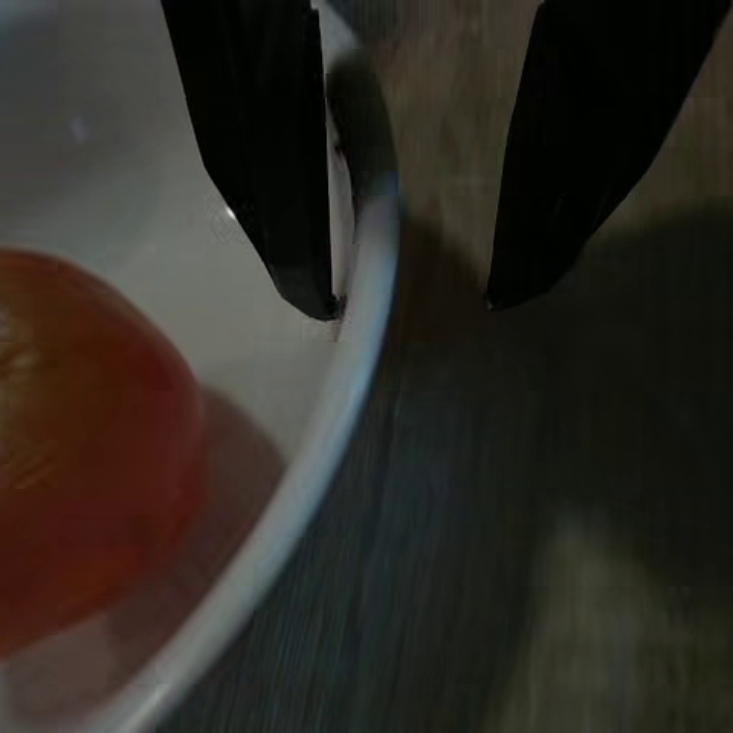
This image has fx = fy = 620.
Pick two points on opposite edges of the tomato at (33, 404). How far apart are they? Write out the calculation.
True size ~ 5.7 cm
Opposite edges: (33, 254), (33, 643)
Size in the image = 643 - 254 = 389 px
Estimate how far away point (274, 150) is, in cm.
7.1
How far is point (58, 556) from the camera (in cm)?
8.3
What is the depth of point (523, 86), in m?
0.07
